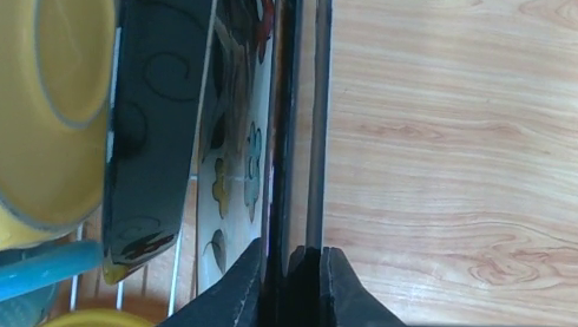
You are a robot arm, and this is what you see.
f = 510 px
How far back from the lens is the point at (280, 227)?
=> 11.3 centimetres
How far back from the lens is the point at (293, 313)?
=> 11.4 centimetres
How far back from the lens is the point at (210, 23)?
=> 14.3 centimetres
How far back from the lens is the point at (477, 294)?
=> 32.0 centimetres
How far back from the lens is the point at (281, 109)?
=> 11.5 centimetres
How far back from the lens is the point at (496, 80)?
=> 32.6 centimetres
